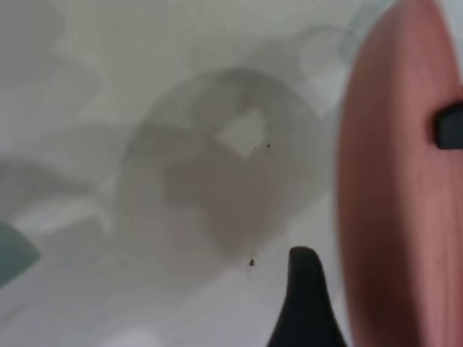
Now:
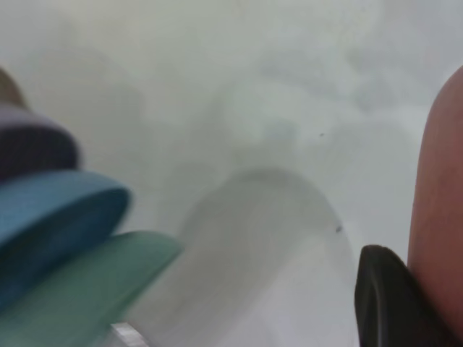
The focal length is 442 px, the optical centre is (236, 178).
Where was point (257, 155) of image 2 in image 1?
[188, 144]
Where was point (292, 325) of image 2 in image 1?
out of view
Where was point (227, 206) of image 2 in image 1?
[129, 195]
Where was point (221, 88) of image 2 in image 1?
[170, 45]
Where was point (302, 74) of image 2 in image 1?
[269, 68]
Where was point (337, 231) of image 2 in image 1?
[250, 264]
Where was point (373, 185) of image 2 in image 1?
[304, 222]
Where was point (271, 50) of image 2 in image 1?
[244, 25]
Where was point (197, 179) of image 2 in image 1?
[100, 148]
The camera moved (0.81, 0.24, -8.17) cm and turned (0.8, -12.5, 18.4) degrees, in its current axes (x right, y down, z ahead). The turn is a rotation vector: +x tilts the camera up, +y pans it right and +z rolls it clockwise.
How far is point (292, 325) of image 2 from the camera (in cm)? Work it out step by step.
Same point in image 1: out of view, so can't triangulate
Depth by eye ~ 35.2 cm
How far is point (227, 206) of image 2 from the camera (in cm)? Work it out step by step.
Same point in image 1: (129, 195)
Lens distortion: small
Without the rotation = (129, 195) rotated by (-0.8, 12.5, -18.4) degrees = (237, 218)
Shift in y = 218 - 206 = 12 px
Pixels from centre = 218 - 178 = 40 px
Depth = (focal length * move down - pixels from centre * move ahead) / shift = (442 * 0.24 - 40 * (-8.17)) / 12 = (106.08 - (-326.8)) / 12 = 432.88 / 12 = 36.1 cm
